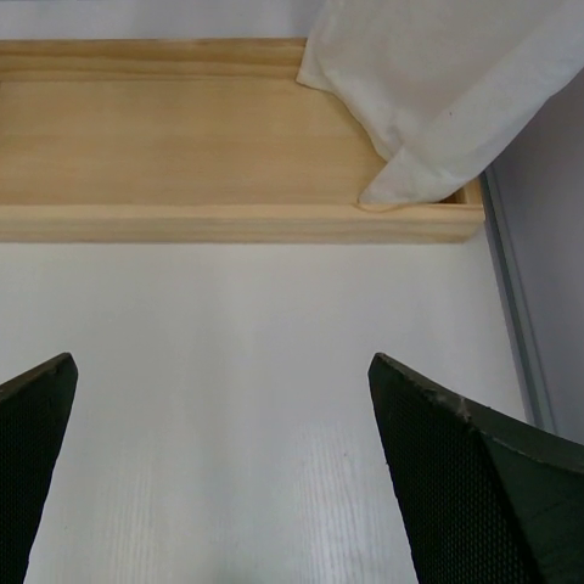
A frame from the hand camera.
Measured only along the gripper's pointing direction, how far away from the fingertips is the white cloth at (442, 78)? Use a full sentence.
The gripper's remaining advance to be level with the white cloth at (442, 78) is 33.1cm.
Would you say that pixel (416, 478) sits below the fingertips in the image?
Yes.
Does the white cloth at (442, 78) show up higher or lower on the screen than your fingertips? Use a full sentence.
The white cloth at (442, 78) is higher in the photo.
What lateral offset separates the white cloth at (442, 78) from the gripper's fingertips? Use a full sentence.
The lateral offset of the white cloth at (442, 78) from the gripper fingertips is 18.9cm right.
